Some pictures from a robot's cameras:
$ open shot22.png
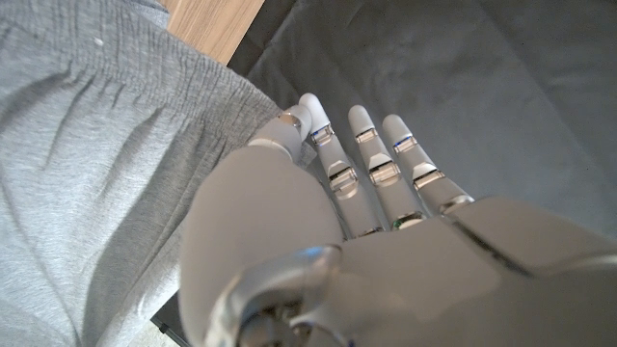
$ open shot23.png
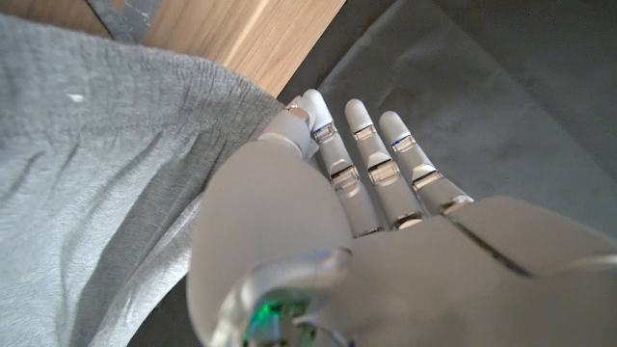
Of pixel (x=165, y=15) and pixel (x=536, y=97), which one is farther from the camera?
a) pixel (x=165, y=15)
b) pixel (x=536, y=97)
b
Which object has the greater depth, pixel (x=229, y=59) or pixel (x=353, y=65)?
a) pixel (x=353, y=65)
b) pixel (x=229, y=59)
a
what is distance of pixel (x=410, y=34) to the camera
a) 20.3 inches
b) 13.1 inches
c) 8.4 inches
b
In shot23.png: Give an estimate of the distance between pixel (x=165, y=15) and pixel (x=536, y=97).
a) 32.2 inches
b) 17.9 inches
b
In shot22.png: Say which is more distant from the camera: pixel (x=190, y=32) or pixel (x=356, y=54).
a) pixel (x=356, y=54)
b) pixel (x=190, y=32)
a
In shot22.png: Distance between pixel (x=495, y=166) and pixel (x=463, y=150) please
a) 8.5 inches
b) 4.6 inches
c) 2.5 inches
c
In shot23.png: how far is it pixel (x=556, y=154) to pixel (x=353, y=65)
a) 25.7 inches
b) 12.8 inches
b
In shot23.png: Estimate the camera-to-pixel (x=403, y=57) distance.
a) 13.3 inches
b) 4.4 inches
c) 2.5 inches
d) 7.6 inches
a
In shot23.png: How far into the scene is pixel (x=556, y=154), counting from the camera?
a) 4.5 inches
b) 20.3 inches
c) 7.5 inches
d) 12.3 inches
d
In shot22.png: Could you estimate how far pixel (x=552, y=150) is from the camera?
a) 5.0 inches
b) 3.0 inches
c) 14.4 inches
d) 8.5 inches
c
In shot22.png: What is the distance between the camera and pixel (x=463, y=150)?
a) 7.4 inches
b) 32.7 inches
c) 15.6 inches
c
